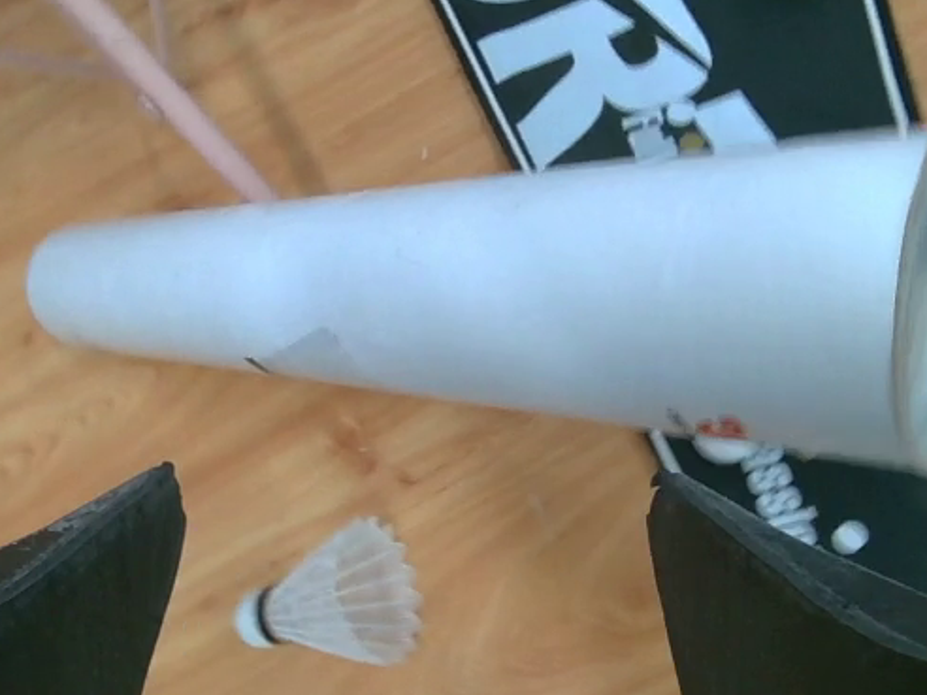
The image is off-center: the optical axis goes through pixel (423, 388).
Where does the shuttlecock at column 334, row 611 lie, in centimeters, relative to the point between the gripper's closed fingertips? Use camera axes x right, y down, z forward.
(-3.5, 7.3, 18.1)
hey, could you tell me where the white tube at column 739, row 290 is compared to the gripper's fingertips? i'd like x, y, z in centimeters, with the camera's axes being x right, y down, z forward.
(6.1, -3.6, 0.4)
